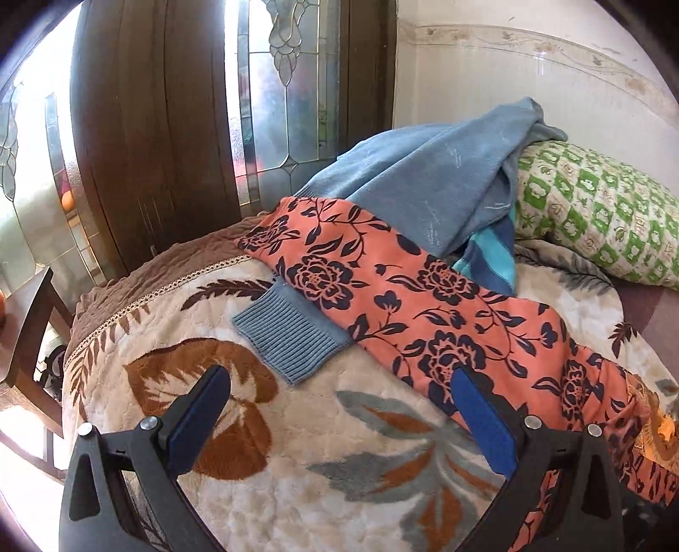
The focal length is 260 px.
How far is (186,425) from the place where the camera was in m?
0.067

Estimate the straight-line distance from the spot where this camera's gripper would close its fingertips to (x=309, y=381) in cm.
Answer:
7.9

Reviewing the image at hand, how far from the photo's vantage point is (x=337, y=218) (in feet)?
0.989

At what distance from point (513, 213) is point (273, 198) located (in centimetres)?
68.4

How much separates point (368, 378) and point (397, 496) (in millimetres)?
99

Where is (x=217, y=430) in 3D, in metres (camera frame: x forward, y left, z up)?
(0.153, 0.087, -0.100)

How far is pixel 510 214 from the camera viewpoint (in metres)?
0.283

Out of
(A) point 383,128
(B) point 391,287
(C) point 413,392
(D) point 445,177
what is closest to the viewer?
(C) point 413,392

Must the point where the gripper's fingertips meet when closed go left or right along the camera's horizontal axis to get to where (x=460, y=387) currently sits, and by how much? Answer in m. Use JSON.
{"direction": "right", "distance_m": 0.053}

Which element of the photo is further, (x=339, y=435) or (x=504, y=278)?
(x=504, y=278)

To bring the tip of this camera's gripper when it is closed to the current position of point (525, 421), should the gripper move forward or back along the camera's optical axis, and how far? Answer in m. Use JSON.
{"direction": "back", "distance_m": 0.071}

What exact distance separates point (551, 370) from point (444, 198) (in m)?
0.238

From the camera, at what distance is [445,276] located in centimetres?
27.3

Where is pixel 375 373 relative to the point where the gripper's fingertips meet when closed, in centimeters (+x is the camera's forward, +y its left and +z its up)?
(7.5, -3.1, -3.3)

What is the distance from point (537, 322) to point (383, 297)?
16.7 centimetres

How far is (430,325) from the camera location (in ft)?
0.743

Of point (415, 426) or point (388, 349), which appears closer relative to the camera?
point (415, 426)

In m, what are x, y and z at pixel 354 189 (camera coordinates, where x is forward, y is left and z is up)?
(0.333, -0.022, 0.139)

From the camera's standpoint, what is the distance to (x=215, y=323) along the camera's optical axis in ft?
0.747

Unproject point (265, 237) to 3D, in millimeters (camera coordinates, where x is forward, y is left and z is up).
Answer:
(338, 99, 73)

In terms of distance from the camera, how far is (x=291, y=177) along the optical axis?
0.763 meters

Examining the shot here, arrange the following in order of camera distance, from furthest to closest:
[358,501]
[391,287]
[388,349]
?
1. [391,287]
2. [388,349]
3. [358,501]

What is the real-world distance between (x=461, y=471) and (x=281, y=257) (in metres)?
0.258

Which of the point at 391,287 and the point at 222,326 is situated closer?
the point at 222,326

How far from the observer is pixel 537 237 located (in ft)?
1.012

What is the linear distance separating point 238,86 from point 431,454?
2.645ft

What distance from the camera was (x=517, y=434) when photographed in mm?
56
